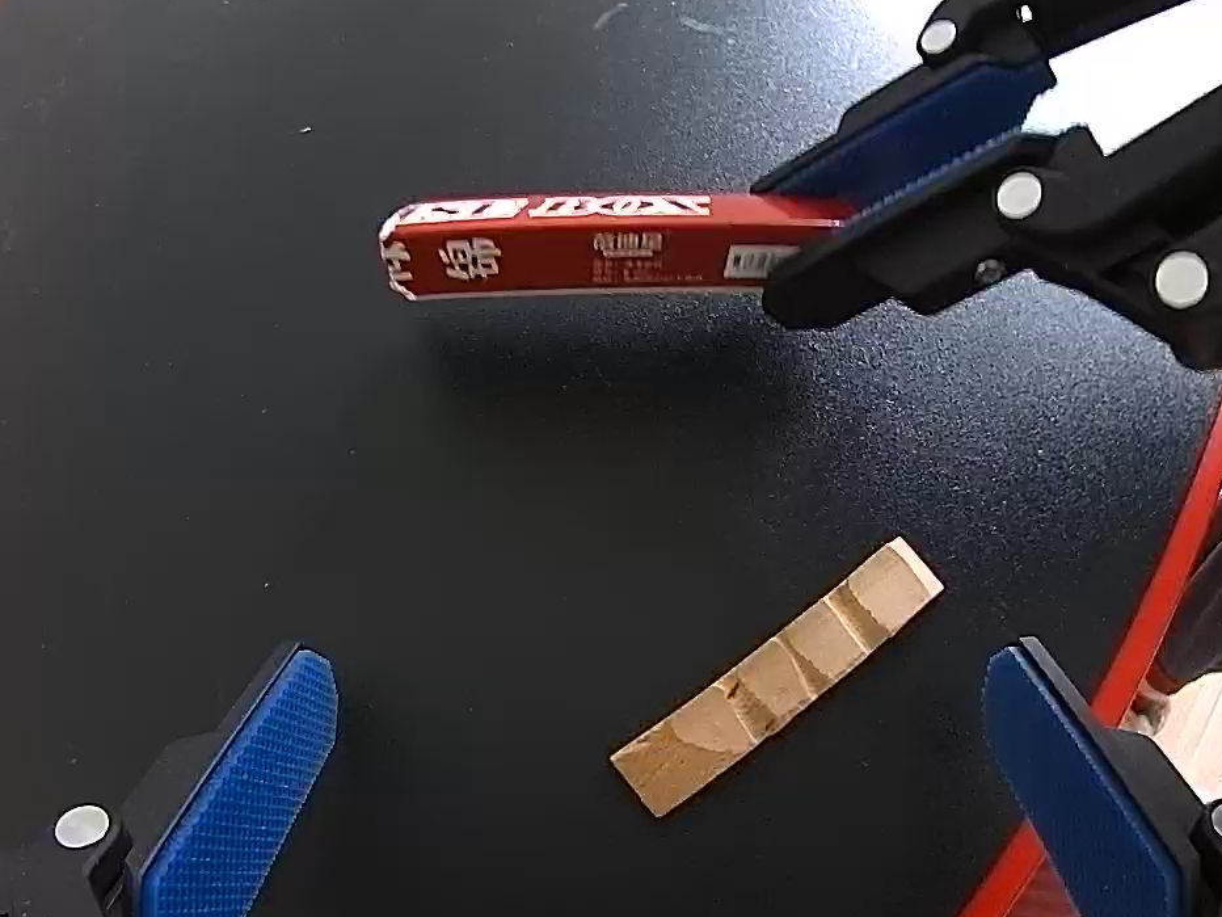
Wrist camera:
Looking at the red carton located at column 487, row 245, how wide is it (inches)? approx. 0.6 inches
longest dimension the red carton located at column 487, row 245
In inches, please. approx. 2.8 inches
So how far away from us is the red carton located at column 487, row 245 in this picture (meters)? approx. 0.124 meters
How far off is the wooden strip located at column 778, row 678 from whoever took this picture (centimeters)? approx. 11.6 centimeters
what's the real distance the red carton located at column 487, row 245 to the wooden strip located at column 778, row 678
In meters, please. approx. 0.081 meters
